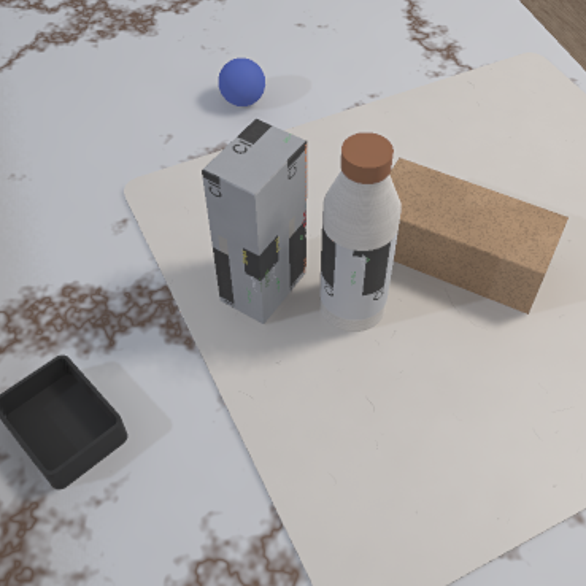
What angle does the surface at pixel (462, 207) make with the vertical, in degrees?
90°
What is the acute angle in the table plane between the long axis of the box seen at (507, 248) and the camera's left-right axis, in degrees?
28°
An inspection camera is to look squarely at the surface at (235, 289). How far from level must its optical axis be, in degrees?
0°
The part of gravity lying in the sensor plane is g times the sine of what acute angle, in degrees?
37°
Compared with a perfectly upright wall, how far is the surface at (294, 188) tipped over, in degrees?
0°
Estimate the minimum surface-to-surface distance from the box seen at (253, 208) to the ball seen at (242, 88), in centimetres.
16.5 centimeters
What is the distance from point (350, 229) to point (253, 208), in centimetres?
5.9 centimeters
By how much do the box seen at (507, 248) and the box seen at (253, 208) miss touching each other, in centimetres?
5.0 centimeters
